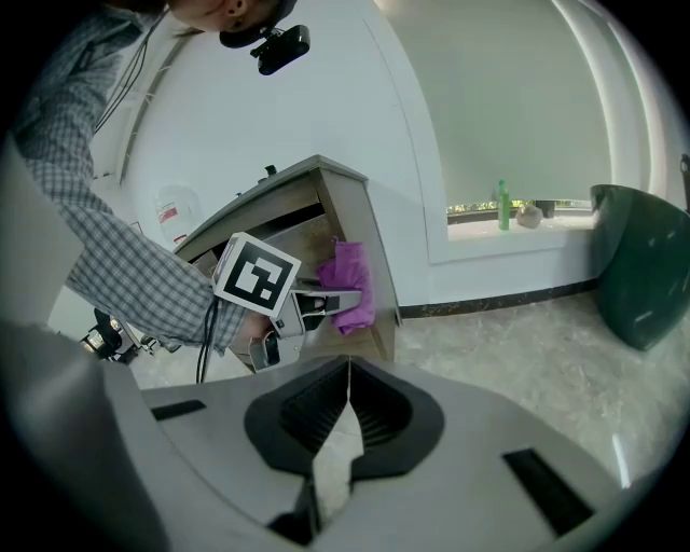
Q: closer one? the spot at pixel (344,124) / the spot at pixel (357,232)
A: The spot at pixel (357,232).
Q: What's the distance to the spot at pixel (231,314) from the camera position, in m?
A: 0.155 m.
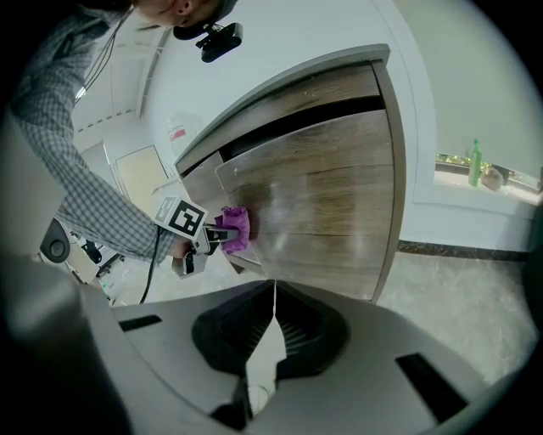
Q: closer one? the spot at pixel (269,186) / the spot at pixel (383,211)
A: The spot at pixel (383,211).
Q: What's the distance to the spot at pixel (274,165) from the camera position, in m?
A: 0.239 m.
